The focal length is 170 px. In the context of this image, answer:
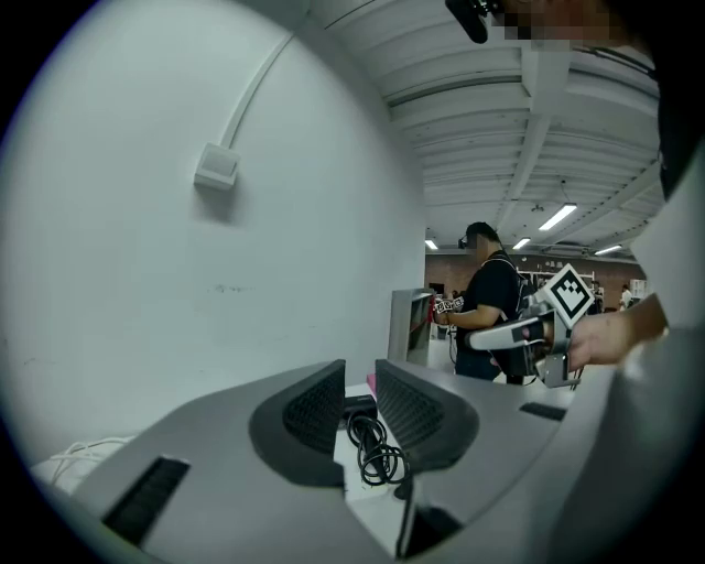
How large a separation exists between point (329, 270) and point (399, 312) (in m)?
0.656

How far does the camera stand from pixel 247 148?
0.317m

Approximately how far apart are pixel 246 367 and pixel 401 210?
1.305m

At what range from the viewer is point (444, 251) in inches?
210.36

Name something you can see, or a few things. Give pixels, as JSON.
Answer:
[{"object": "ribbed white ceiling", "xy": [497, 120]}]

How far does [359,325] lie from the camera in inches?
31.37

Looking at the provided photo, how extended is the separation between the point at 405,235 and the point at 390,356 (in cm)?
94.3

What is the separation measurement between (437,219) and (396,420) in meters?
4.265

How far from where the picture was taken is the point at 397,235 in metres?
1.127

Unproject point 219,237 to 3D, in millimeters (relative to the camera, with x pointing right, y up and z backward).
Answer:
(-303, 99, -308)

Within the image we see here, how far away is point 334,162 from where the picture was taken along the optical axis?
1.905 ft

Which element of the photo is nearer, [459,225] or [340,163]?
[340,163]

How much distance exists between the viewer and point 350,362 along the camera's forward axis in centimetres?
75.3

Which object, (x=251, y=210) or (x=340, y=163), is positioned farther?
(x=340, y=163)

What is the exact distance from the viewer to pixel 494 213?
2759 millimetres

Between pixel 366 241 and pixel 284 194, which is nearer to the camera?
pixel 284 194

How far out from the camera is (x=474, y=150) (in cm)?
135.2

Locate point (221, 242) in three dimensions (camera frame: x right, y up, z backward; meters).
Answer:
(-0.300, 0.087, -0.313)
